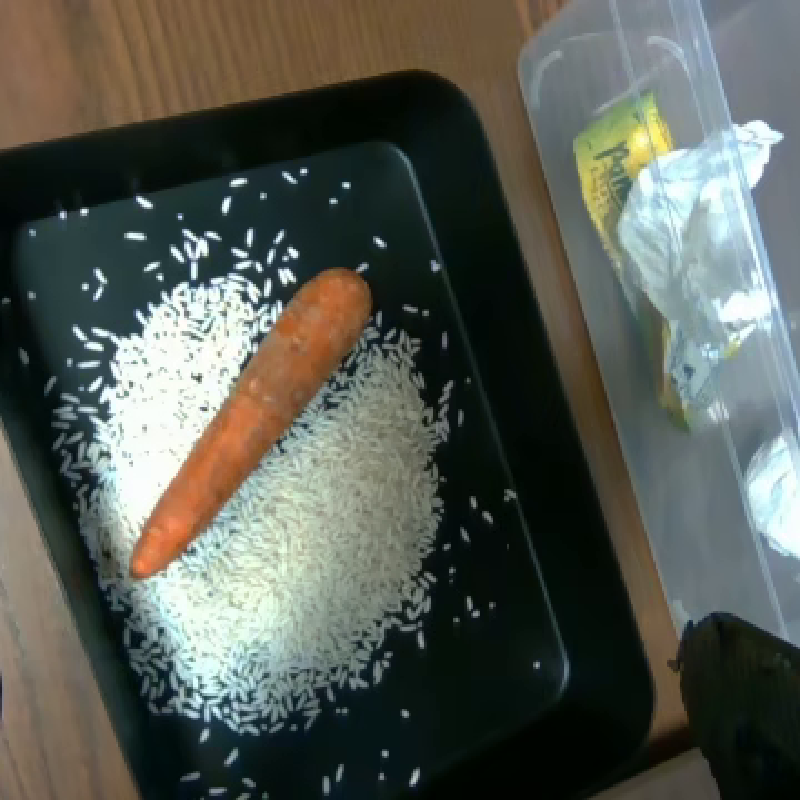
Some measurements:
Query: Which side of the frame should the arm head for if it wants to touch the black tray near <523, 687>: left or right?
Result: right
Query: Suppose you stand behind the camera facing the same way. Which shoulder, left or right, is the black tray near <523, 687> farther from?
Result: left
